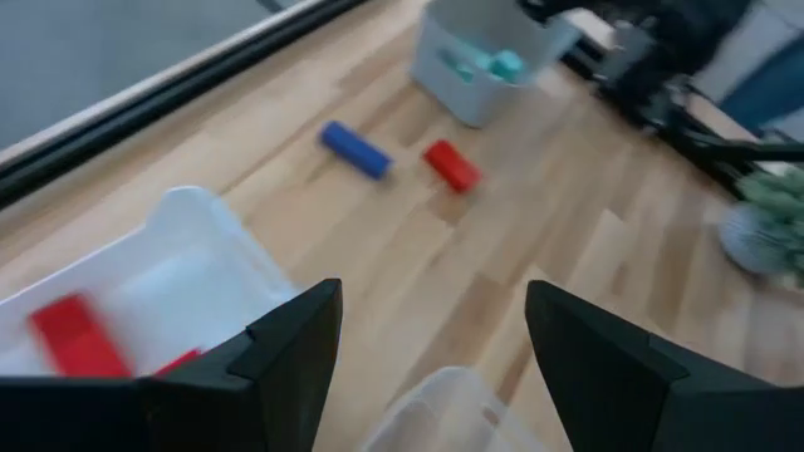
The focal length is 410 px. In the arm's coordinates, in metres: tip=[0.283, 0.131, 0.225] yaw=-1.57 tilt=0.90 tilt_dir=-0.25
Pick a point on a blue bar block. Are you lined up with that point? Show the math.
Blue bar block: at (349, 146)
Where the gripper would land if lowered straight down: (326, 401)
Gap right in the image ~ -0.002 m
Gap up in the image ~ 0.237 m
Image right, in the arm's axes = (cos(yaw), sin(yaw)) = (cos(-1.57), sin(-1.57)) = (0.001, -1.000)
Image up, in the arm's axes = (-sin(yaw), cos(yaw)) = (1.000, 0.001)
Move = gap right * image right + gap up * image up = -0.002 * (0.001, -1.000) + 0.237 * (1.000, 0.001) = (0.237, 0.002) m
New position = tip + move = (0.283, 0.131) + (0.237, 0.002) = (0.520, 0.133) m
Distance to move = sqrt(0.237**2 + 0.002**2) = 0.237 m
Lined up (within 0.02 m)? 0.237 >= 0.02, so no
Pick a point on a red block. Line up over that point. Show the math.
Red block: at (447, 162)
Where the gripper would land if lowered straight down: (326, 401)
Gap right in the image ~ 0.105 m
Gap up in the image ~ 0.242 m
Image right, in the arm's axes = (cos(yaw), sin(yaw)) = (cos(-1.57), sin(-1.57)) = (0.001, -1.000)
Image up, in the arm's axes = (-sin(yaw), cos(yaw)) = (1.000, 0.001)
Move = gap right * image right + gap up * image up = 0.105 * (0.001, -1.000) + 0.242 * (1.000, 0.001) = (0.242, -0.105) m
New position = tip + move = (0.283, 0.131) + (0.242, -0.105) = (0.525, 0.026) m
Distance to move = sqrt(0.242**2 + (-0.105)**2) = 0.264 m
Already lined up (within 0.02 m)? 0.264 >= 0.02, so no
